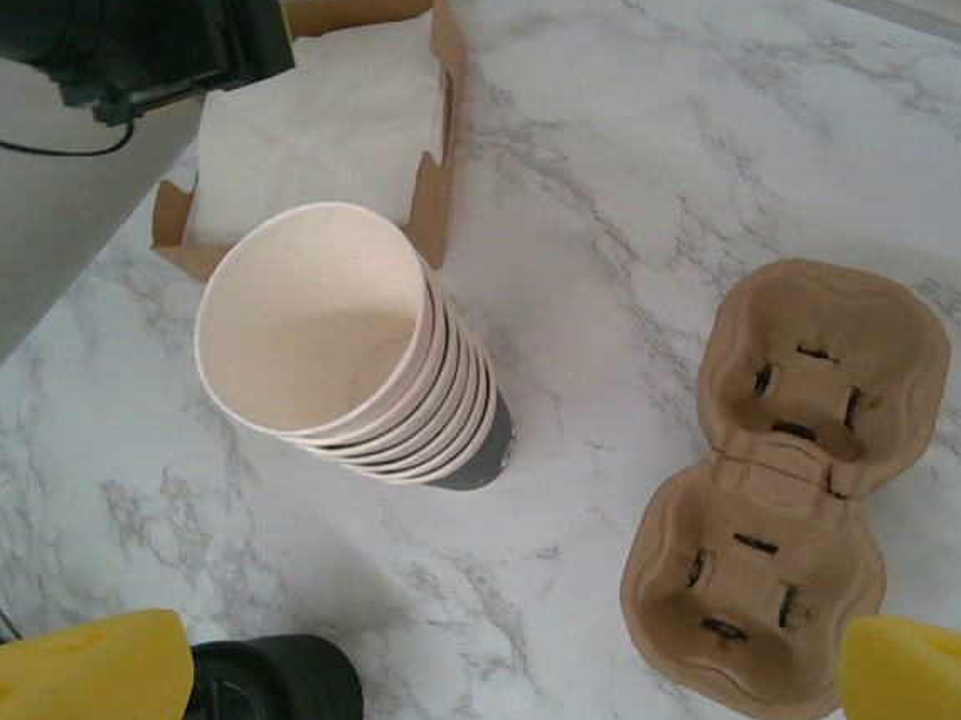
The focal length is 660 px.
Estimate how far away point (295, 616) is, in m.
0.424
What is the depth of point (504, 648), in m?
0.387
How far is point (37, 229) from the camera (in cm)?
57.1
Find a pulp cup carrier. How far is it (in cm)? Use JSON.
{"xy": [780, 487], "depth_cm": 30.6}
